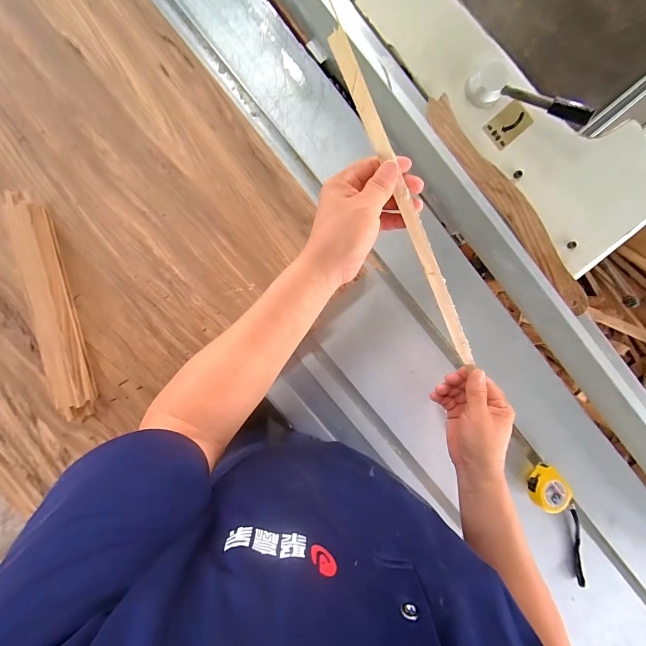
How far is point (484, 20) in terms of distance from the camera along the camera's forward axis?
503mm

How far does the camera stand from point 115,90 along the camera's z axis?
460mm

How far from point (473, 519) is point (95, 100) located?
74.0cm

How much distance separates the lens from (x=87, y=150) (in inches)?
18.23

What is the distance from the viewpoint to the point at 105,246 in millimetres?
469

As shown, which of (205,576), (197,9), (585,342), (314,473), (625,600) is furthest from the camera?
(625,600)

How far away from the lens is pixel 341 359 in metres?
0.53

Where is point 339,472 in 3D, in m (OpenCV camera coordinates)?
(0.017, 0.156, 0.346)

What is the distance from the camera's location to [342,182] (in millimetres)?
315

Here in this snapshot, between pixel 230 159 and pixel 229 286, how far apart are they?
179 millimetres

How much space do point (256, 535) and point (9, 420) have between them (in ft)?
1.64

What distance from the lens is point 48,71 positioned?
1.507ft

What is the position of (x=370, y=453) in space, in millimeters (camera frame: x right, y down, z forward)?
(76, 208, 530)

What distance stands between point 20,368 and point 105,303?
0.16 metres

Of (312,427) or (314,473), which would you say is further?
(312,427)

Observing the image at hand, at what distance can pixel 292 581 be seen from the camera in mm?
190

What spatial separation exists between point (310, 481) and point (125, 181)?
0.46 meters

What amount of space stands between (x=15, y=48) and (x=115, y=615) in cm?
67.9

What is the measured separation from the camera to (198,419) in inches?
12.40

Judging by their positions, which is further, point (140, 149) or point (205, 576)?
point (140, 149)

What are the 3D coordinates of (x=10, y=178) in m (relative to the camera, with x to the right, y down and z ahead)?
(-0.435, -0.200, 0.461)

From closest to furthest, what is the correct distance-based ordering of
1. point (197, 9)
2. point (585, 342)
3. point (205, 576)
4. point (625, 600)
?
point (205, 576)
point (585, 342)
point (197, 9)
point (625, 600)
